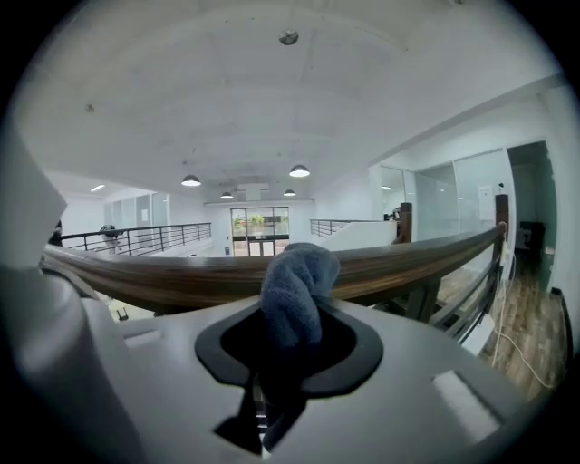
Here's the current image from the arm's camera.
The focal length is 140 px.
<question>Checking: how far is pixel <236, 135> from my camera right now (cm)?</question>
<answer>around 328 centimeters</answer>
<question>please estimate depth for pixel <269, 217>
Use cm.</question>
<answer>around 790 centimeters</answer>
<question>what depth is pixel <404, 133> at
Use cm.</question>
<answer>around 139 centimeters</answer>
